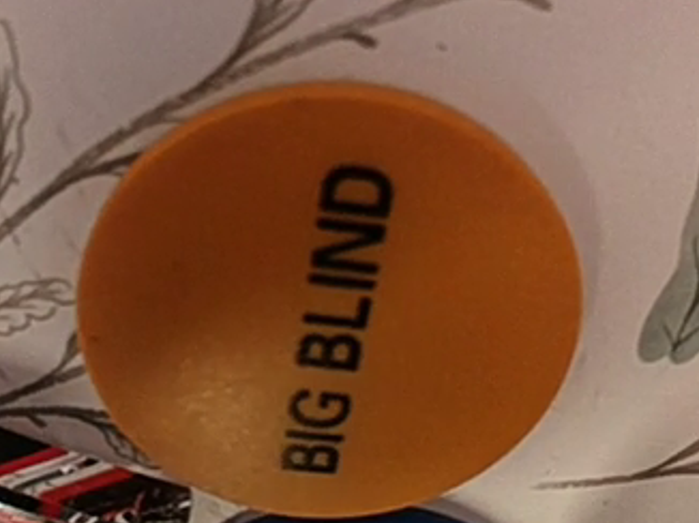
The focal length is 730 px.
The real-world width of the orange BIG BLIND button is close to 47 millimeters.
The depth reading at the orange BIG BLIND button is 65 millimeters.
